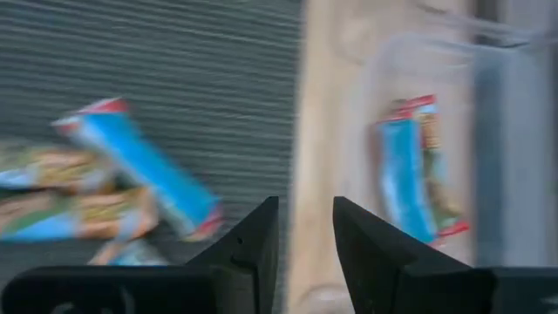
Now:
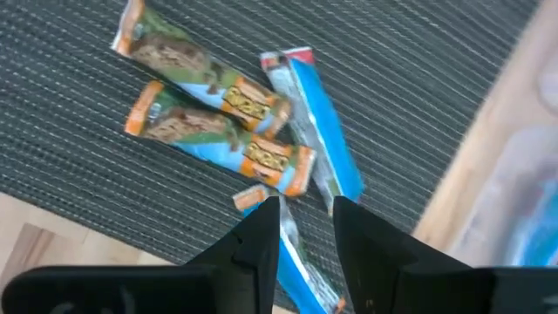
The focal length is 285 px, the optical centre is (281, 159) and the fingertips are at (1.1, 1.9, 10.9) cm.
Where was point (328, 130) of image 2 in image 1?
[155, 164]
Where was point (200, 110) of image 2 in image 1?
[14, 195]
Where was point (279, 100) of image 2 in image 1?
[94, 155]
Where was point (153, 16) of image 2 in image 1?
out of view
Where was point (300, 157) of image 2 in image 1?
[139, 197]
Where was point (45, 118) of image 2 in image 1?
out of view
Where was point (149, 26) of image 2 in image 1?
out of view
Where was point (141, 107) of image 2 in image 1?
out of view
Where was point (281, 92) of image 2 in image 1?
[94, 148]
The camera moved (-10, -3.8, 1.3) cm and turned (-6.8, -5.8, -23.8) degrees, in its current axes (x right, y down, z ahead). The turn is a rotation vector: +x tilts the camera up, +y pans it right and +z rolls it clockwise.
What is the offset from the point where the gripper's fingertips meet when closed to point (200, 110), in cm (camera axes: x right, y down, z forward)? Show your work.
In image 1: (14, 195)
Lens distortion: small
Without the rotation = (14, 195) rotated by (6.8, 5.8, 23.8) degrees = (74, 63)
Disparity in x = 74 - 200 = -126 px
Pixels from centre = 74 - 281 = -207 px
Depth = (focal length · move right - pixels from centre · move ahead) / disparity = (285 · (-10) - (-207) · 1.3) / (-126) = (-2850 - (-269.1)) / (-126) = -2580.9 / (-126) = 20.5 cm
Right of the camera = (x - centre x) · depth / focal length = (200 - 281) · 20.5 / 285 = -5.8 cm
Down from the camera = (y - centre y) · depth / focal length = (110 - 159) · 20.5 / 285 = -3.5 cm
Offset = (right, down, depth) - fingertips = (-5.8, -3.5, 20.5) - (1.1, 1.9, 10.9) = (-6.9, -5.4, 9.6) cm
Between the fingers? no
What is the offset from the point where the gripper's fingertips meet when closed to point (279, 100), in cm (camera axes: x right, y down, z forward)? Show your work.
In image 1: (94, 155)
Lens distortion: small
Without the rotation = (94, 155) rotated by (6.8, 5.8, 23.8) degrees = (152, 56)
Disparity in x = 152 - 279 = -127 px
Pixels from centre = 152 - 281 = -129 px
Depth = (focal length · move right - pixels from centre · move ahead) / disparity = (285 · (-10) - (-129) · 1.3) / (-127) = (-2850 - (-167.7)) / (-127) = -2682.3 / (-127) = 21.1 cm
Right of the camera = (x - centre x) · depth / focal length = (279 - 281) · 21.1 / 285 = -0.1 cm
Down from the camera = (y - centre y) · depth / focal length = (100 - 159) · 21.1 / 285 = -4.4 cm
Offset = (right, down, depth) - fingertips = (-0.1, -4.4, 21.1) - (1.1, 1.9, 10.9) = (-1.2, -6.3, 10.2) cm
Between the fingers? no
